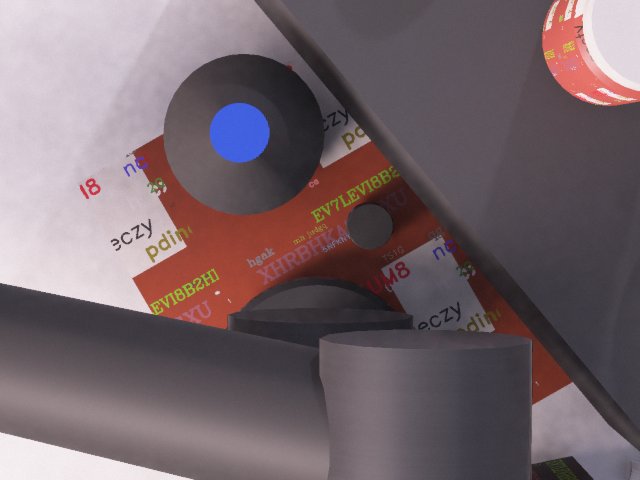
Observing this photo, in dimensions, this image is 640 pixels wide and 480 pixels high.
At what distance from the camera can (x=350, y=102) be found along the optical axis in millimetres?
1139

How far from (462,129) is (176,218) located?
13.74 inches

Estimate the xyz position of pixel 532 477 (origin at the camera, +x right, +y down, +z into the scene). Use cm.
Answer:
(13.7, 15.4, 124.8)

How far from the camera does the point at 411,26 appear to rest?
0.98m

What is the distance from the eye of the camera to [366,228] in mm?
1256

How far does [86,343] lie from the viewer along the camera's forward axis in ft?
3.35

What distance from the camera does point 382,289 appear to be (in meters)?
1.29

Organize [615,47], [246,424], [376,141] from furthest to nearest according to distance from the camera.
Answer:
[376,141], [246,424], [615,47]

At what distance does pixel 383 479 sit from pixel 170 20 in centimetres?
45.8

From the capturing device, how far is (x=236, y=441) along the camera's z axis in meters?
0.98

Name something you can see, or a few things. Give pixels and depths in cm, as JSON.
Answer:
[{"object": "cylinder", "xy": [369, 225], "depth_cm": 125.6}]

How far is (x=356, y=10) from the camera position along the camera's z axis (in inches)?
38.63

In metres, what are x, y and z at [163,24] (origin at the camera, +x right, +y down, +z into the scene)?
(-0.104, -0.143, 1.282)

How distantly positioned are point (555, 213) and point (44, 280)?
1.412 ft

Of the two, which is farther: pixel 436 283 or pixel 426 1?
pixel 436 283

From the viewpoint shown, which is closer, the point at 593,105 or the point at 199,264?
the point at 593,105

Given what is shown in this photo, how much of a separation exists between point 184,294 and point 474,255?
0.21 metres

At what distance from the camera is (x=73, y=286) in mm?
1288
